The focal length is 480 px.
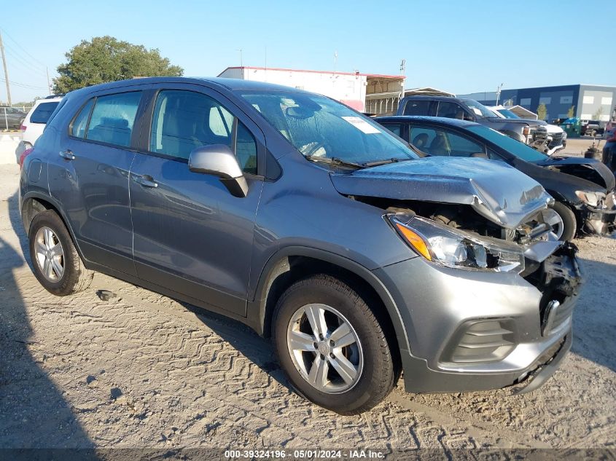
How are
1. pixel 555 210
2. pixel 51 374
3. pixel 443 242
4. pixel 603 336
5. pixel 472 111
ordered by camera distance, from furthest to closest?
pixel 472 111, pixel 555 210, pixel 603 336, pixel 51 374, pixel 443 242

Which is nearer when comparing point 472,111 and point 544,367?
point 544,367

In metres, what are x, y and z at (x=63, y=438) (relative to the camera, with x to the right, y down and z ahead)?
(-1.32, 1.12, 2.60)

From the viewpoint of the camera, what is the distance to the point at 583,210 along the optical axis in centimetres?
605

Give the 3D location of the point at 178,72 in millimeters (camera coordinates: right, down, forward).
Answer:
(-14004, -17168, 52344)

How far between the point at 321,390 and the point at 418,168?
4.70ft

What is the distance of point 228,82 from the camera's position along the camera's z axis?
347cm

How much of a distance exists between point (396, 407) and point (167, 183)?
210 cm

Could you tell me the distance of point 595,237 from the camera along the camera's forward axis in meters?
6.84

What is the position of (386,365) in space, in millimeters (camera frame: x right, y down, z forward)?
(411, 705, 2520)

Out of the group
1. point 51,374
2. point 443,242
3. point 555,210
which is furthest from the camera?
point 555,210

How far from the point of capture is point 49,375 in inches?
126

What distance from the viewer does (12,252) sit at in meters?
5.96

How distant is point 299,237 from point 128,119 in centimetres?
198

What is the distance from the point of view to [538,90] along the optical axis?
261 feet

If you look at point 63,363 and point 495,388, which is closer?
point 495,388

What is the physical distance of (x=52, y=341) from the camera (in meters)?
3.67

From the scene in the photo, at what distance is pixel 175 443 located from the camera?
258 centimetres

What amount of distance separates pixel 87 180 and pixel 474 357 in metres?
3.19

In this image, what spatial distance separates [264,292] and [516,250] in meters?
1.45

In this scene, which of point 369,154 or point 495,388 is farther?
point 369,154

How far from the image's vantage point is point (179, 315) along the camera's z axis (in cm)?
419

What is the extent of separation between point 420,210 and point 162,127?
2018 millimetres
